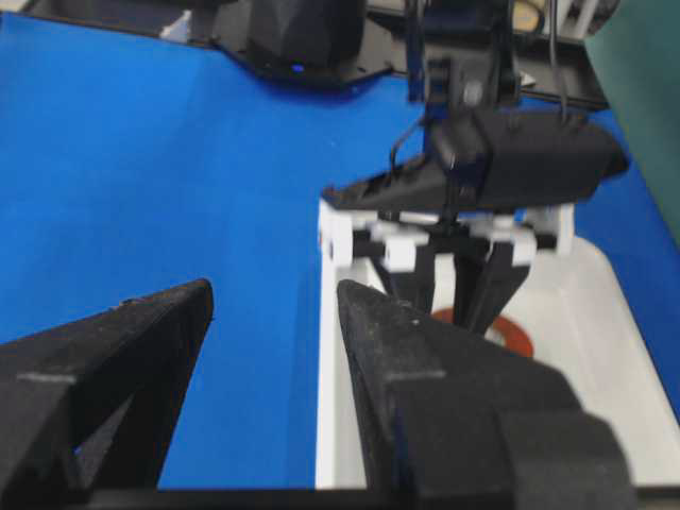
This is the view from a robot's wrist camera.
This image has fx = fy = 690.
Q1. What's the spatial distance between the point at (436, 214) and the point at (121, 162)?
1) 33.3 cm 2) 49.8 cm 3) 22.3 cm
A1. 1) 33.3 cm

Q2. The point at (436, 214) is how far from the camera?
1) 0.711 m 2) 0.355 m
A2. 2) 0.355 m

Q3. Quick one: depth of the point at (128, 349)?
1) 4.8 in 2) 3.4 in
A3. 2) 3.4 in

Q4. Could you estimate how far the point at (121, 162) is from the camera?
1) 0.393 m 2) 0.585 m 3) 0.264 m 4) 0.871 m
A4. 2) 0.585 m

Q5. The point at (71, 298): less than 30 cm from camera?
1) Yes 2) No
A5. 2) No

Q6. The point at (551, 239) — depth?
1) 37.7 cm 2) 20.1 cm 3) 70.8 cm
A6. 1) 37.7 cm

